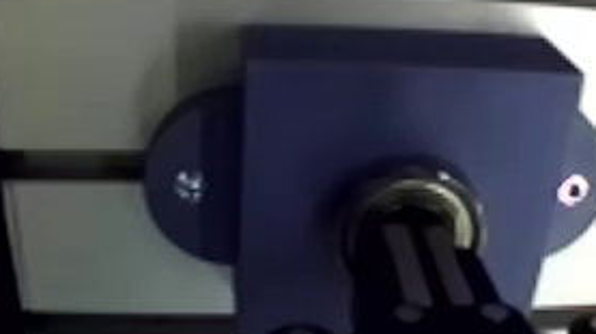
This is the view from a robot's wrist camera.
1. how far is point (x=168, y=220) from the metal bearing at (x=420, y=188) in real life
A. 169 mm B. 37 mm C. 102 mm D. 62 mm
D
2. dist the dark blue housing at (x=308, y=130) to point (x=345, y=39)?
A. 37 mm B. 23 mm C. 59 mm
B
3. how far away is point (x=461, y=128) from point (x=222, y=199)
A. 41 mm B. 119 mm C. 58 mm D. 83 mm
C
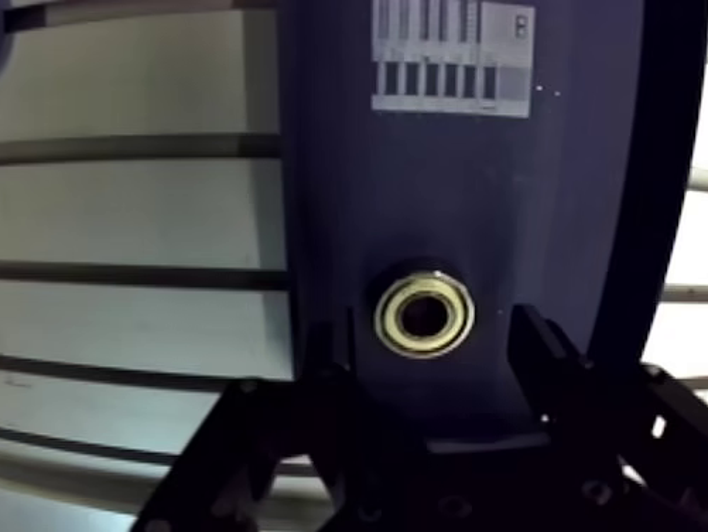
4. how far is the printed label at (x=454, y=58) from the bearing at (x=424, y=314) in real life
A. 60 mm B. 85 mm
B
5. dist the dark holder block at (x=491, y=198) to point (x=101, y=333)?
A. 161 mm B. 86 mm
A
6. how far away is point (x=24, y=125) from point (x=331, y=115)
A. 113 mm B. 226 mm
A
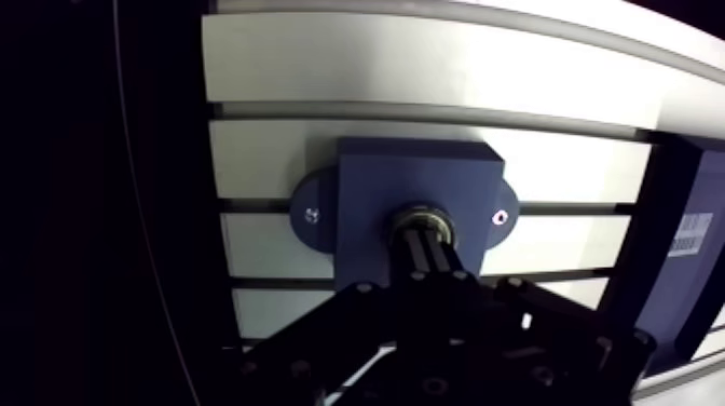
7. how far is the blue housing at (x=367, y=178) from the bearing at (x=421, y=214) in real life
A. 45 mm B. 28 mm
B
8. dist point (x=278, y=147) to the slotted table at (x=432, y=77)?
A. 42 mm B. 79 mm C. 148 mm D. 276 mm
B
9. how far away is point (x=484, y=41) from point (x=477, y=106)
A. 17 mm B. 115 mm C. 32 mm D. 61 mm
C
